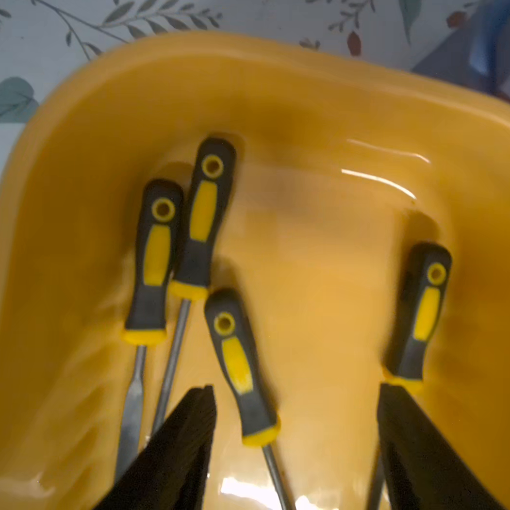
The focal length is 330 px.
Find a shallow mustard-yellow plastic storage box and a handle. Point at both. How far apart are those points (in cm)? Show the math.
Shallow mustard-yellow plastic storage box: pixel (384, 159), depth ≈ 14.0 cm
Handle: pixel (229, 324), depth ≈ 13.3 cm
Difference across the image ≈ 9.2 cm
Depth difference = 14.0 - 13.3 = 0.7 cm
Distance = sqrt(difference across the image^2 + depth difference^2) = sqrt(9.2^2 + 0.7^2) = 9.2 cm
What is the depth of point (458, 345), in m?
0.15
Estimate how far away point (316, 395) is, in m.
0.15
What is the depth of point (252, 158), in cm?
14.5
